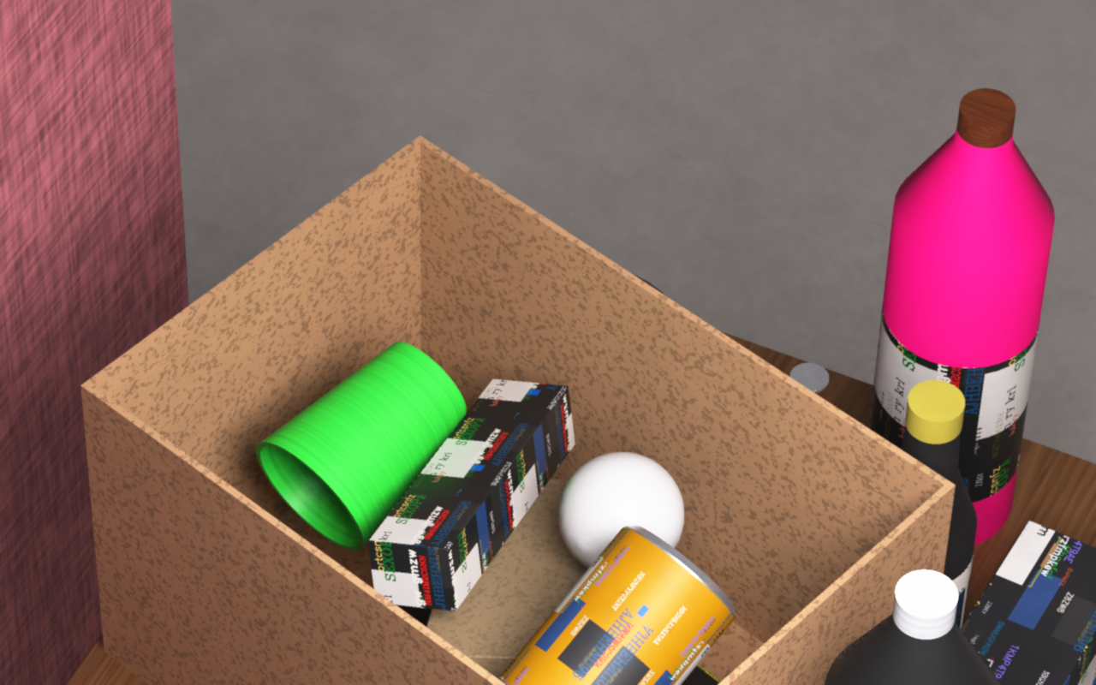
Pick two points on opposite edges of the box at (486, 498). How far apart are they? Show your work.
Actual span ≈ 5.8 cm
Edges: (431, 459), (518, 522)
Span in pixels = √((518 - 431)² + (522 - 459)²) = 107 px
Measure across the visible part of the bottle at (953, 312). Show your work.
Actual span ≈ 8.7 cm
Edges: (882, 302), (1038, 325)
Span in pixels = √((1038 - 882)² + (325 - 302)²) = 158 px
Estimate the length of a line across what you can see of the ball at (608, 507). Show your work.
Actual span ≈ 6.5 cm
Edges: (558, 520), (679, 491)
Span in pixels = √((679 - 558)² + (520 - 491)²) = 124 px
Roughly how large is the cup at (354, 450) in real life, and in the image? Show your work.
Actual span ≈ 11.7 cm
Edges: (294, 512), (439, 366)
Span in pixels = √((439 - 294)² + (512 - 366)²) = 206 px
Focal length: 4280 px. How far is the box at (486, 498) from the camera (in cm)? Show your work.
Depth = focal length × actual span / span in pixels = 4280 × 5.8 / 107 = 232.0 cm
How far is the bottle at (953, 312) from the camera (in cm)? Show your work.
Depth = focal length × actual span / span in pixels = 4280 × 8.7 / 158 = 235.7 cm
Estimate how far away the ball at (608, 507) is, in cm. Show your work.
Depth = focal length × actual span / span in pixels = 4280 × 6.5 / 124 = 224.4 cm
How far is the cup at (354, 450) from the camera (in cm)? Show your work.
Depth = focal length × actual span / span in pixels = 4280 × 11.7 / 206 = 243.1 cm
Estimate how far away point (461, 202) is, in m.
2.38
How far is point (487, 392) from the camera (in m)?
2.37
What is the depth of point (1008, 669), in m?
2.32
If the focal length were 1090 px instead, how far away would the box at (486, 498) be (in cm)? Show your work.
Depth = focal length × actual span / span in pixels = 1090 × 5.8 / 107 = 59.1 cm
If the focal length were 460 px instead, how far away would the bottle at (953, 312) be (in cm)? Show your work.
Depth = focal length × actual span / span in pixels = 460 × 8.7 / 158 = 25.3 cm
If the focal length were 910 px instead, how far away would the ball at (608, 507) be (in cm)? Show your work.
Depth = focal length × actual span / span in pixels = 910 × 6.5 / 124 = 47.7 cm
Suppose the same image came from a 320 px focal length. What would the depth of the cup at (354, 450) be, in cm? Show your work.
Depth = focal length × actual span / span in pixels = 320 × 11.7 / 206 = 18.2 cm
